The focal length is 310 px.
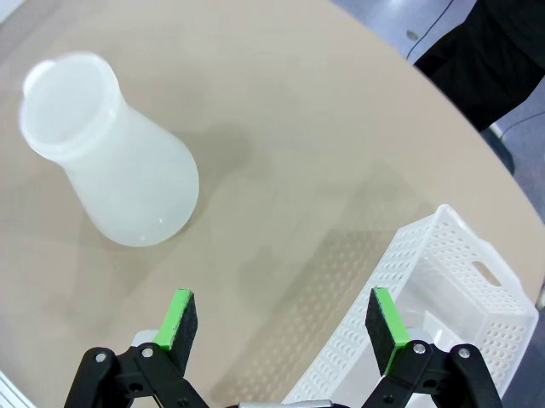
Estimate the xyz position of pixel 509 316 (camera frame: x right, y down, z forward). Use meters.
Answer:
(0.290, 0.132, 0.282)

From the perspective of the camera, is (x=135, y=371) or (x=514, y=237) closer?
(x=135, y=371)

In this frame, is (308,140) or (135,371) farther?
(308,140)

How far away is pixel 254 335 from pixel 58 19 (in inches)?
17.32

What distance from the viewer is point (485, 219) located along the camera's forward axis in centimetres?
33.3

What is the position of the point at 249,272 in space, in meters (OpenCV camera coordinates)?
(-0.022, 0.057, 0.270)

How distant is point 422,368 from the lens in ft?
0.260

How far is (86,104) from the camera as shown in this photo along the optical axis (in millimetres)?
102

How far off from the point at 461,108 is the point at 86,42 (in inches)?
38.98

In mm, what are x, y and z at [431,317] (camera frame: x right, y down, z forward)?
(175, 121, 297)

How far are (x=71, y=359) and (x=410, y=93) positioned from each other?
0.477 meters

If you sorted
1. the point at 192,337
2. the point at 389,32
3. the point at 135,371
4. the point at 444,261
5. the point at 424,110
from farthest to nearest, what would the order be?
the point at 389,32, the point at 424,110, the point at 444,261, the point at 192,337, the point at 135,371

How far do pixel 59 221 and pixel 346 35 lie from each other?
14.99 inches

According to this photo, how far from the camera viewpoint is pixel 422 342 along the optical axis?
9.1cm

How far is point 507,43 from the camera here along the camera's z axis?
0.540 m

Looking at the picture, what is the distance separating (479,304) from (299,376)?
24.3 centimetres

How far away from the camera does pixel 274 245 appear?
278mm

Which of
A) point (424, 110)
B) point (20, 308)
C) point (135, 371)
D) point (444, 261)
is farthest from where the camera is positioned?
point (424, 110)

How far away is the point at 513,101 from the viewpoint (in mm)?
675

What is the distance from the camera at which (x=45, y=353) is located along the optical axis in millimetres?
219

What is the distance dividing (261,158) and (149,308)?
0.173 m

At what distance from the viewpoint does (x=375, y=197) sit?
30.5cm

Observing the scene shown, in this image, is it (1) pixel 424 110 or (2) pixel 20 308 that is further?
(1) pixel 424 110
